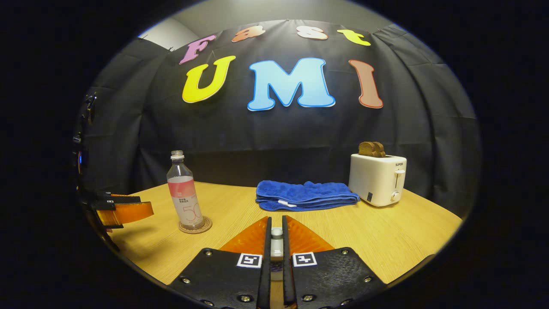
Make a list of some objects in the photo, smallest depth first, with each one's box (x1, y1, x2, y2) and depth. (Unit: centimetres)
clear plastic bottle: [167, 150, 205, 230]; 23.2 cm
white toaster: [348, 154, 407, 207]; 31.1 cm
blue towel: [256, 181, 360, 211]; 43.5 cm
blue letter: [248, 58, 335, 111]; 54.2 cm
yellow letter: [182, 55, 235, 103]; 58.8 cm

